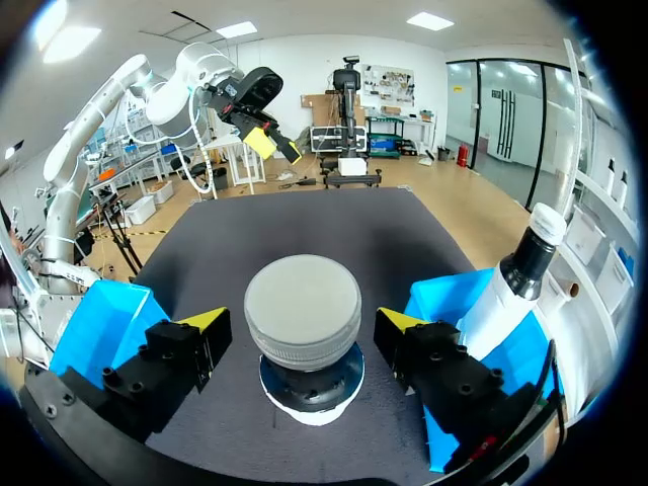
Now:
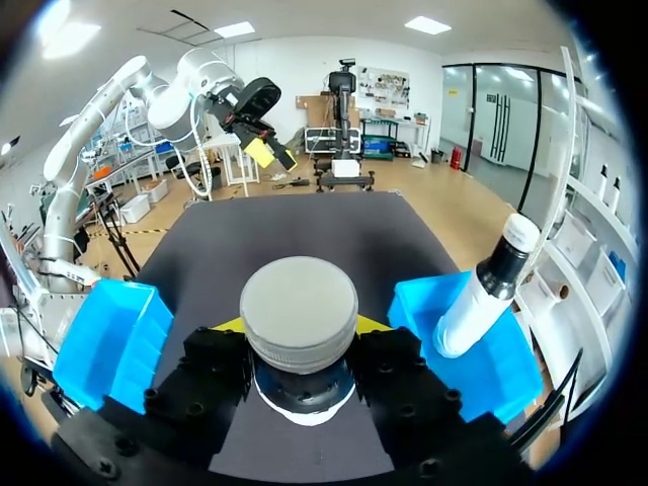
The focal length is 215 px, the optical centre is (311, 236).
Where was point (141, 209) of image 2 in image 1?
[146, 210]
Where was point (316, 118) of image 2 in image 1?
[321, 117]
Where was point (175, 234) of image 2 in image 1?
[176, 234]
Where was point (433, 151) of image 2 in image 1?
[440, 148]
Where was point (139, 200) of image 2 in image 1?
[144, 202]
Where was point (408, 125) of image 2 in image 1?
[414, 122]
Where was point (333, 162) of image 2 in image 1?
[340, 161]
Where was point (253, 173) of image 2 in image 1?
[259, 173]
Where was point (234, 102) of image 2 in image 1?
[233, 93]
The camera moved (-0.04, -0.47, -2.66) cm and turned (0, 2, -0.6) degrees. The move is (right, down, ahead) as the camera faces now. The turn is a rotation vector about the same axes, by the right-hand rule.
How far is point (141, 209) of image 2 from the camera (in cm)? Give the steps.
Same point in image 1: (146, 210)
Lens distortion: too large to triangulate
Estimated depth ≈ 207.9 cm
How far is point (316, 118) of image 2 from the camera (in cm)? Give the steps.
Same point in image 1: (321, 117)
Lens distortion: too large to triangulate
Estimated depth ≈ 334.5 cm
